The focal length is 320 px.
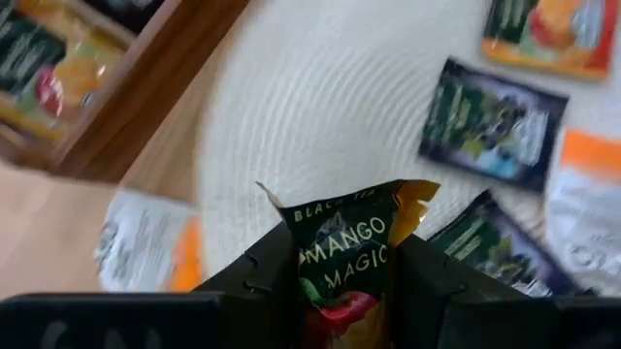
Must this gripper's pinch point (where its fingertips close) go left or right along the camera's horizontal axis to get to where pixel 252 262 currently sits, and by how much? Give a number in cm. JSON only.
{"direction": "left", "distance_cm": 2.4}

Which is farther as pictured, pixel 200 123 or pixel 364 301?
pixel 200 123

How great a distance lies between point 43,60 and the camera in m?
0.171

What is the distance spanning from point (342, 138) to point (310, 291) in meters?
0.136

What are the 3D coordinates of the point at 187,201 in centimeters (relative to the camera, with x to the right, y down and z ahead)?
(-8.1, 1.5, 20.2)

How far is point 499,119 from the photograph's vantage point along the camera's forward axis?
19.1 centimetres

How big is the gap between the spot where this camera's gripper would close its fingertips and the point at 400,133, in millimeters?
107

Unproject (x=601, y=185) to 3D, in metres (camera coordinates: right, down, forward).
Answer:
(0.170, 0.005, 0.183)

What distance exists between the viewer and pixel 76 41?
0.176m

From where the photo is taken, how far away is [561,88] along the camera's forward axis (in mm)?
193

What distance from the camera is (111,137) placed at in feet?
0.599

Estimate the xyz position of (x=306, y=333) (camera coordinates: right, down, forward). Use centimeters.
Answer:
(-0.2, 3.8, 7.6)

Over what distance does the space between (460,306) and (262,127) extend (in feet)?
0.553

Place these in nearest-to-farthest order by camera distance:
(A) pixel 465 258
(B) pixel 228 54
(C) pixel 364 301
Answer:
1. (C) pixel 364 301
2. (A) pixel 465 258
3. (B) pixel 228 54

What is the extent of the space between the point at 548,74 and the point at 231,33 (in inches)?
8.17

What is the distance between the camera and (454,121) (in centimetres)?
19.3

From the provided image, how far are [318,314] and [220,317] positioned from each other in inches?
1.71

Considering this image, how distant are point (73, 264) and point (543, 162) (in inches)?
11.91

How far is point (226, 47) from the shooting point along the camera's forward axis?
21.3 centimetres

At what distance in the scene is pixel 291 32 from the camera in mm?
210

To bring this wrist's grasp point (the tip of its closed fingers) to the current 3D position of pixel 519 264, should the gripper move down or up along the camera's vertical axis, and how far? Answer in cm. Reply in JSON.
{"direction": "down", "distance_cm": 3.1}

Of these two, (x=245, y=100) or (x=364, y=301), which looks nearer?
(x=364, y=301)

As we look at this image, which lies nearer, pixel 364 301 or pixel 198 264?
pixel 364 301

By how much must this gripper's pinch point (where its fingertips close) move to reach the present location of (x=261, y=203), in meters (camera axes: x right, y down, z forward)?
(-0.042, -0.003, 0.087)

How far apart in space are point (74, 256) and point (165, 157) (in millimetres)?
88

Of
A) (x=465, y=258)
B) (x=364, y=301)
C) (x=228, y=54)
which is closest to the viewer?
(x=364, y=301)

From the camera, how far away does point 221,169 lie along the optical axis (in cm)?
20.1
